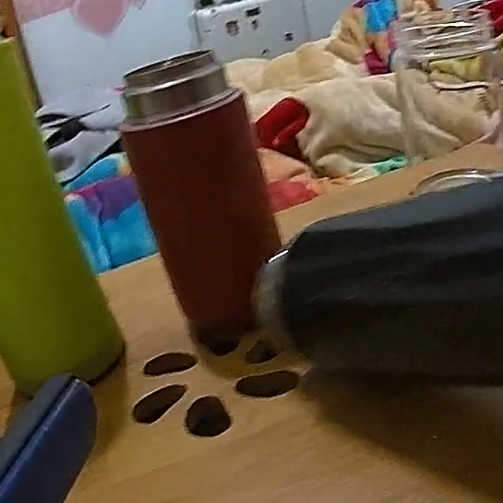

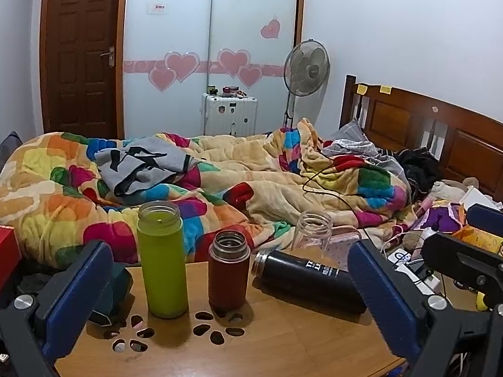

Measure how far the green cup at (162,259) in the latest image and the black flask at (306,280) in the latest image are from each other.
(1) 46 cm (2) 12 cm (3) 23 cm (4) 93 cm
3
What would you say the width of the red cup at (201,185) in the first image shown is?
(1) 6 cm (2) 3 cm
1
